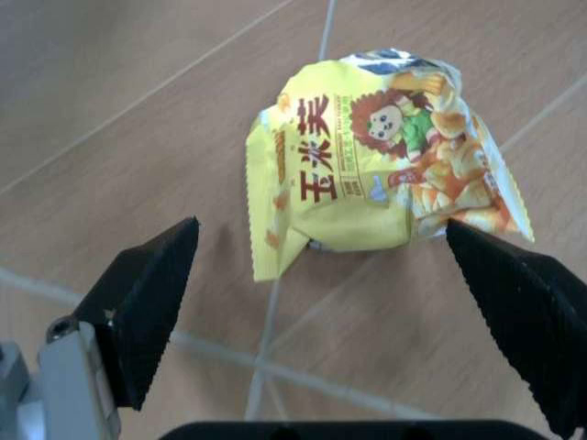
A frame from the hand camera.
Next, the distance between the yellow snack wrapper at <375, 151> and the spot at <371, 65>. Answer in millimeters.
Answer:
42 mm
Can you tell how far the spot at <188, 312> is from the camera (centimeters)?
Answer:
16.0 cm
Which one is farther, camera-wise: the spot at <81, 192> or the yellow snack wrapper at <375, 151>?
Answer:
The spot at <81, 192>
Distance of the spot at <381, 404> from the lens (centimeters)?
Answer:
13.8 cm
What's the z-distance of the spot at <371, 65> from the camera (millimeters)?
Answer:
166 mm
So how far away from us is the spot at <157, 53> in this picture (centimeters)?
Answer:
22.1 cm
